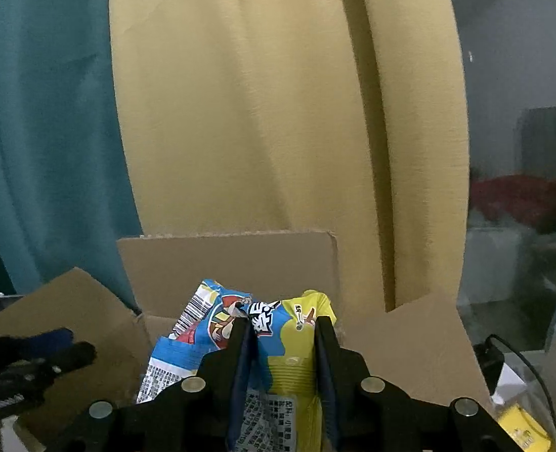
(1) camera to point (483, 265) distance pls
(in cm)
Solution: 47.2 centimetres.
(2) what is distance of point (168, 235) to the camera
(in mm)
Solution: 329 millimetres.
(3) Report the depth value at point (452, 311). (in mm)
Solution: 217 millimetres.
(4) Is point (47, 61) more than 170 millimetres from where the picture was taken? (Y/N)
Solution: Y.
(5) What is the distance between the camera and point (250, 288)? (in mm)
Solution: 317 millimetres.
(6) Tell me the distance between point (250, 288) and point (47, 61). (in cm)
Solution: 40.7 centimetres.
